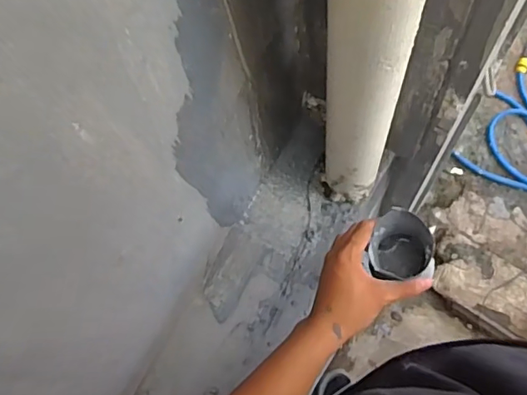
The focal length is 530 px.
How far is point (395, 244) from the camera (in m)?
0.583
